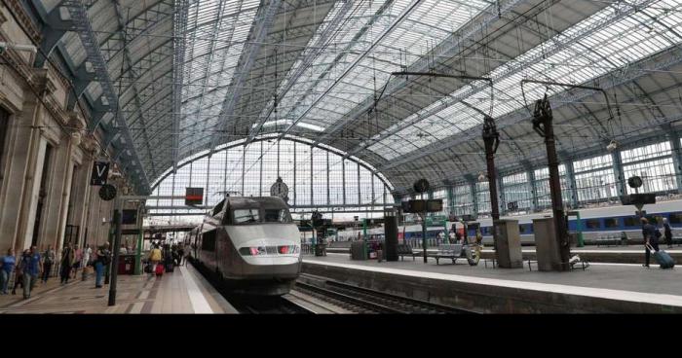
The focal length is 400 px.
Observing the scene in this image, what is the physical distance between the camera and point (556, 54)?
106 ft

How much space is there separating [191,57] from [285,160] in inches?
1350

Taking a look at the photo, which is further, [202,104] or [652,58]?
[202,104]

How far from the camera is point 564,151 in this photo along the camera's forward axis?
46.4 m

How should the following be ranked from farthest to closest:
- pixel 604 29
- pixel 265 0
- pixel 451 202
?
pixel 451 202
pixel 604 29
pixel 265 0

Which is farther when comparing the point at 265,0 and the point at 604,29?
the point at 604,29

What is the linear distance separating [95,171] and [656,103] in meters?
42.7

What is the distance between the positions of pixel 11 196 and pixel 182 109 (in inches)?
1012

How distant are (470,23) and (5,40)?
86.6ft

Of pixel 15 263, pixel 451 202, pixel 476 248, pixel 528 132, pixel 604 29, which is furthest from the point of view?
pixel 451 202

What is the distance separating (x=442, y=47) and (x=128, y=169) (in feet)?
118

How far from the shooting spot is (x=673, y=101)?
33719 millimetres

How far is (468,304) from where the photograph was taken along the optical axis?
10672 millimetres

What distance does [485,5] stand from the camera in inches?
1041

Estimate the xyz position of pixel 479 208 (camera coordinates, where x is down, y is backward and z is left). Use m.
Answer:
(4.40, -59.03, -20.54)

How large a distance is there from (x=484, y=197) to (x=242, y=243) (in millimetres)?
53289

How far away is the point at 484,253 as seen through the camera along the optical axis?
24.0m

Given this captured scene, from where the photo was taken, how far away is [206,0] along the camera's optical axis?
69.2 ft

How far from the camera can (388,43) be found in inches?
1374

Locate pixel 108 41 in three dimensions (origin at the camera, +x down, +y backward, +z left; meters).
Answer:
(-7.51, -21.75, 12.67)

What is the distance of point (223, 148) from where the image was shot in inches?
2402

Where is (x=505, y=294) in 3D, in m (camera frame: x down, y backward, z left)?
(2.69, -9.30, -3.83)

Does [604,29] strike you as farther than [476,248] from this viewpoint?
Yes
